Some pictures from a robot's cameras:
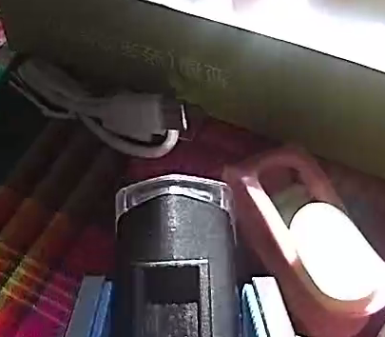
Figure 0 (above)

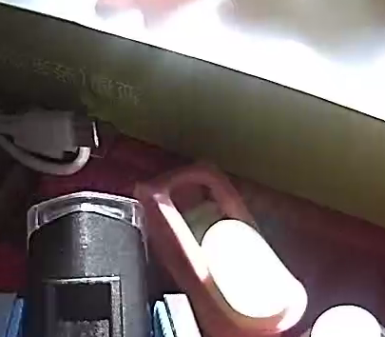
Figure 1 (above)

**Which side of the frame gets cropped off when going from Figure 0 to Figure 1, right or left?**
left

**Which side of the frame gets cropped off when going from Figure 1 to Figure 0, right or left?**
right

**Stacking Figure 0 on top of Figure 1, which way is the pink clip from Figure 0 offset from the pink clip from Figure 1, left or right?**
right

